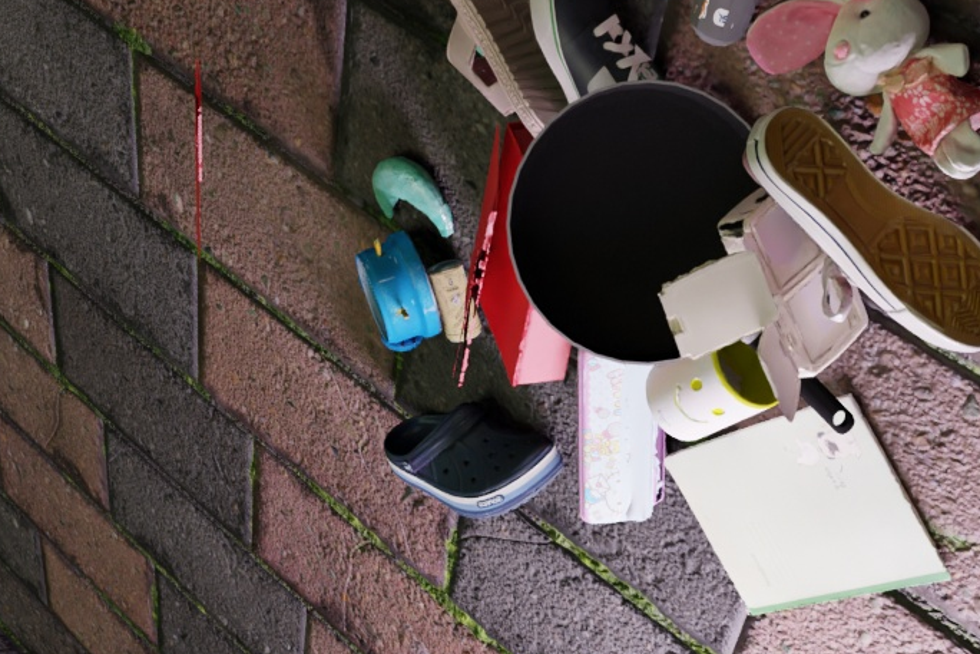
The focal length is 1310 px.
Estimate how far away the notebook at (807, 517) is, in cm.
119.9
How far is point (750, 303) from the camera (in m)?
0.957
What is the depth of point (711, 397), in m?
1.108
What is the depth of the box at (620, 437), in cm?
125.0
